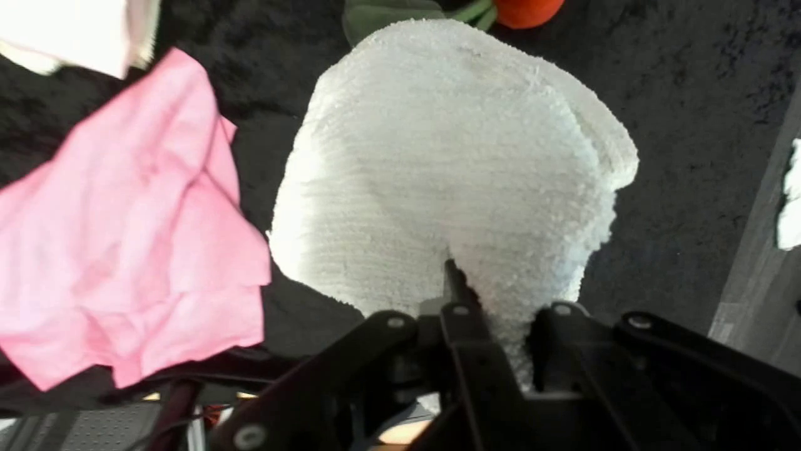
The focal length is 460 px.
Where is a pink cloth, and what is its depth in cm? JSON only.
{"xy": [143, 232], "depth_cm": 35.3}
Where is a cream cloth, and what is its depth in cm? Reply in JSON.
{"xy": [68, 30], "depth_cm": 30.3}
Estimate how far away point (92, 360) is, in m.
0.411
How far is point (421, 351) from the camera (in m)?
0.118
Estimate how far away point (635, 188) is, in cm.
48.4
